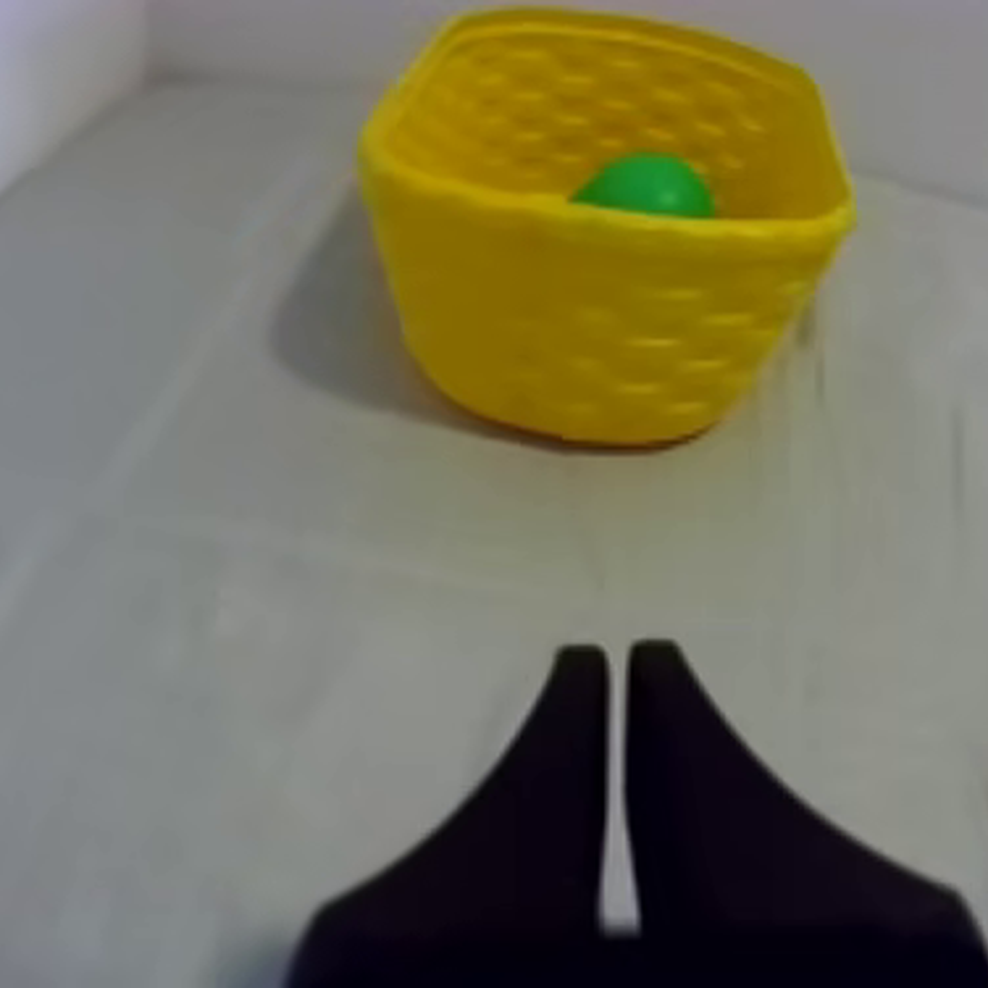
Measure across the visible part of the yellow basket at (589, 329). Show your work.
Actual size ≈ 17.9 cm
Opposite edges: (361, 181), (824, 274)
Size in pixels = √((824 - 361)² + (274 - 181)²) = 472 px
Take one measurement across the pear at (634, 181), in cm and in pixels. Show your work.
Actual size ≈ 5.8 cm
Opposite edges: (591, 177), (709, 189)
Size in pixels = √((709 - 591)² + (189 - 177)²) = 119 px
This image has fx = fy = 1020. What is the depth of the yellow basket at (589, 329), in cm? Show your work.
Distance from the camera = focal length × actual size / size in pixels = 1020 × 17.9 / 472 = 38.7 cm
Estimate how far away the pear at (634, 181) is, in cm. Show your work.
Distance from the camera = focal length × actual size / size in pixels = 1020 × 5.8 / 119 = 49.7 cm
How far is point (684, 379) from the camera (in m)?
0.400
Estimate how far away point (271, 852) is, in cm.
28.7
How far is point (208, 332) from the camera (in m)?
0.472
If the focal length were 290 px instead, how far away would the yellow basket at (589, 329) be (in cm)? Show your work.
Distance from the camera = focal length × actual size / size in pixels = 290 × 17.9 / 472 = 11.0 cm
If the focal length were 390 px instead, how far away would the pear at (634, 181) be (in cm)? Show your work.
Distance from the camera = focal length × actual size / size in pixels = 390 × 5.8 / 119 = 19.0 cm
